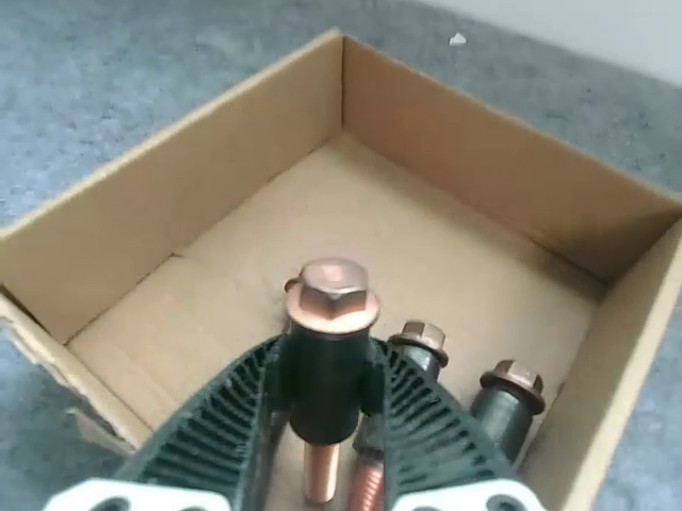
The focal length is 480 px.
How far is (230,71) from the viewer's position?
26.3 cm

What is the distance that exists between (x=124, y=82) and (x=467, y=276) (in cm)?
20.2

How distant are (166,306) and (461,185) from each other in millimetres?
127

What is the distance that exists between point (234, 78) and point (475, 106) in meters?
0.142

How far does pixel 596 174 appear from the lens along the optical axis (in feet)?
0.538

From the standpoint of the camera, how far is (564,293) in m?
0.188

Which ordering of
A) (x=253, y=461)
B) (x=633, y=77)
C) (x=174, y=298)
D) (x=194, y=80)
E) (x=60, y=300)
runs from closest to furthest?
1. (x=253, y=461)
2. (x=60, y=300)
3. (x=174, y=298)
4. (x=194, y=80)
5. (x=633, y=77)

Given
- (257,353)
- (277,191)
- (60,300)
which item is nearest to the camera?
(257,353)

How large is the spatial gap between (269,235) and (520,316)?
0.103m

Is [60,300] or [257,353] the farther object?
[60,300]

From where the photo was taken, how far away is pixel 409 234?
200mm

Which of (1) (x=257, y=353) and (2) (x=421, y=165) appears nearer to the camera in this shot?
(1) (x=257, y=353)

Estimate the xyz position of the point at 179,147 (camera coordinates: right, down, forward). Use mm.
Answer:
(-57, -36, 158)

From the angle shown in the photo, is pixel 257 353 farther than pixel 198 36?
No

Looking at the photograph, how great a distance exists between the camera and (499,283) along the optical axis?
0.188 metres

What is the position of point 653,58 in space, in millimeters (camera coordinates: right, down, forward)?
(172, -113, 274)

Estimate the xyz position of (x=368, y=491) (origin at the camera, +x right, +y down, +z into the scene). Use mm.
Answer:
(4, 64, 131)

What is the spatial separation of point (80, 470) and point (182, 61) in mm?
211

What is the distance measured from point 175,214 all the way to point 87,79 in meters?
0.133

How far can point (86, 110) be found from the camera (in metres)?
0.237

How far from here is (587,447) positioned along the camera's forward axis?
0.355 ft

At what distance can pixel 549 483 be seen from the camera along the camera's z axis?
0.378ft

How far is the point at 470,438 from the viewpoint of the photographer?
8.7 centimetres
